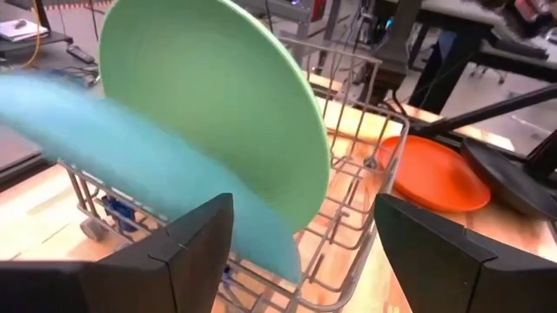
<question>Estimate the camera's range to the point at (137,83). Use centimetres. Digits only.</question>
<answer>19.3</answer>
<question>ok so the point at (206,225) and the point at (382,14), which one is further away from the camera in this shot</question>
<answer>point at (382,14)</answer>
<question>Could you estimate how much farther the point at (123,55) is from the camera than the point at (176,265)? Use centimetres. Digits only.</question>
<answer>11.9</answer>
<question>What's the z-distance of the point at (178,82) from the camera? Use centimetres. Digits only.</question>
<answer>18.7</answer>
<question>Tell me how far it is between the point at (176,265) and the point at (382,14). Use centimetres. Digits only.</question>
<answer>121.1</answer>
<question>What's the distance from my viewpoint to the point at (26,16)? Use centimetres. Digits only.</question>
<answer>254.5</answer>
<question>What is the direct line distance between the point at (26,16) and the point at (206,225)? Use centimetres. Digits only.</question>
<answer>361.3</answer>
